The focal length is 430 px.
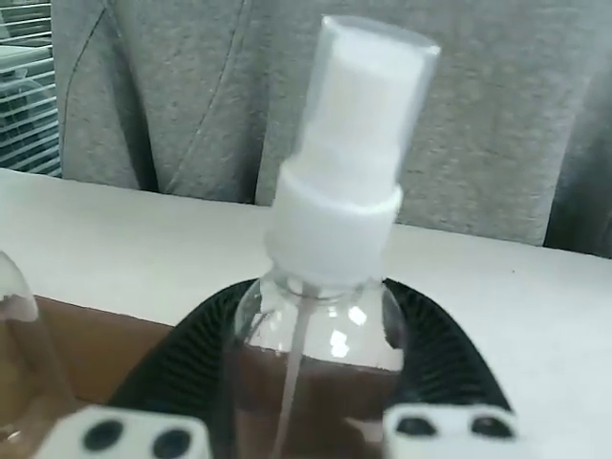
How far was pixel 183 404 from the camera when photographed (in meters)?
0.09

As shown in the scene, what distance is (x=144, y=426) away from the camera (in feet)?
0.24

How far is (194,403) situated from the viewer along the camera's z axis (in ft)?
0.28

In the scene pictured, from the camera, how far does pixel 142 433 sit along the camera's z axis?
7.1cm

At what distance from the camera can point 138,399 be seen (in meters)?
0.08

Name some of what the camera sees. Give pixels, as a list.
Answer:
- spray-topped bottle (320, 345)
